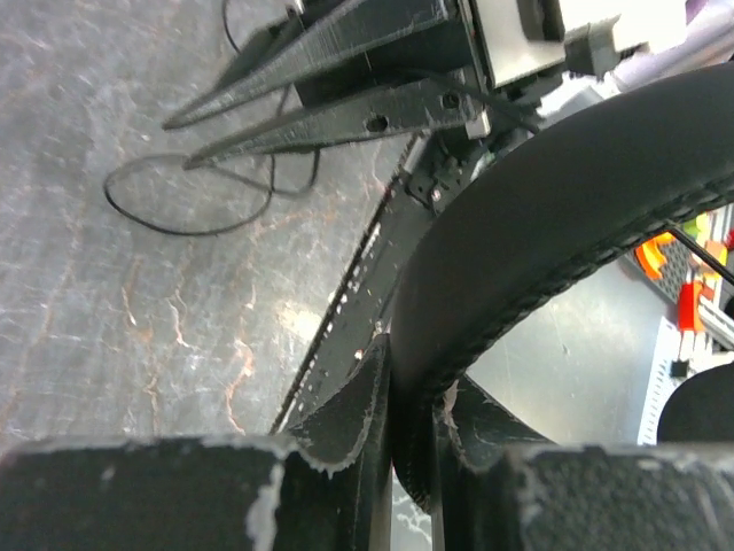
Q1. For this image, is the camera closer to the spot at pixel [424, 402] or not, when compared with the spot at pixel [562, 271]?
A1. No

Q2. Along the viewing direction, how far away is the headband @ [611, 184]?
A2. 71mm

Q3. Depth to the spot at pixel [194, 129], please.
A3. 495mm

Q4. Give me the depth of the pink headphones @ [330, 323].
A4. I can't see the pink headphones here.

